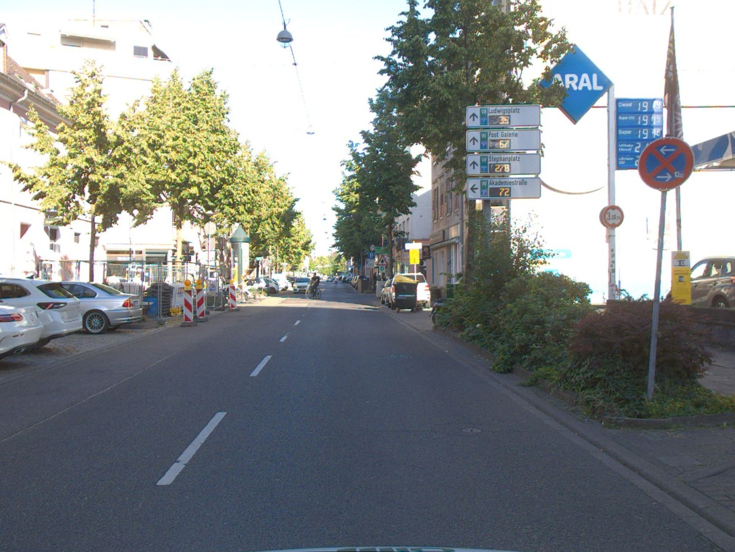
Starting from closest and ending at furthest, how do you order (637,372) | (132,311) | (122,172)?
1. (637,372)
2. (132,311)
3. (122,172)

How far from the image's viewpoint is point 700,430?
7.32 m

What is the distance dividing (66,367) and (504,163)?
10935 millimetres

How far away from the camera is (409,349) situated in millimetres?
15938

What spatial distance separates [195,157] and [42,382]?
932 inches

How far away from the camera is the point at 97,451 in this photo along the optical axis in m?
6.81

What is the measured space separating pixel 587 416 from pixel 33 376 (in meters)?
8.88

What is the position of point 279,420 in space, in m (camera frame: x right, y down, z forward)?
(-0.96, 1.50, 8.12)

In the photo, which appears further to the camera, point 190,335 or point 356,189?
point 356,189

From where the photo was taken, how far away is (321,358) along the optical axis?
46.9 feet

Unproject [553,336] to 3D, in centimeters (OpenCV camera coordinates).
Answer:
(278, 85, 1113)

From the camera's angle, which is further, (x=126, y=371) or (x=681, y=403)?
(x=126, y=371)

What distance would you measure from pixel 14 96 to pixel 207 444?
25679 millimetres

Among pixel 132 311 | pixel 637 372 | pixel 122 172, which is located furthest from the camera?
pixel 122 172

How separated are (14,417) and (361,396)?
4.17m

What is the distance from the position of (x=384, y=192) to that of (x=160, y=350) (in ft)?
99.8

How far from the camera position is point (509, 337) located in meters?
14.1

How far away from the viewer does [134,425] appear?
7885 mm

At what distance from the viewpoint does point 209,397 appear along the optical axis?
963 centimetres

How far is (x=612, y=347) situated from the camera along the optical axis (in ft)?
29.4

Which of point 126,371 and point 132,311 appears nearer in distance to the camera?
point 126,371

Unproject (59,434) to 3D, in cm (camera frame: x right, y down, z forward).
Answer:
(-312, 152, 749)

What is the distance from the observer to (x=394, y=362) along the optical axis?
13.7 metres
